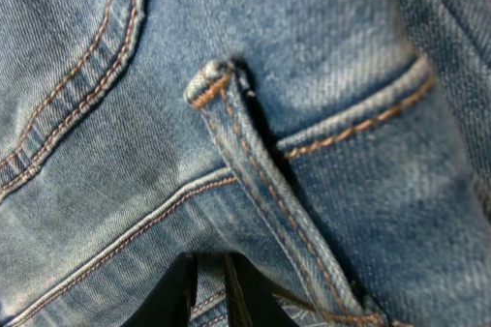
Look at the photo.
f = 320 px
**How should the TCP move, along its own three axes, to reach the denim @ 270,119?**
right 0.6 in, up 1.8 in, forward 0.2 in

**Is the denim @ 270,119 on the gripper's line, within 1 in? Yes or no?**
no

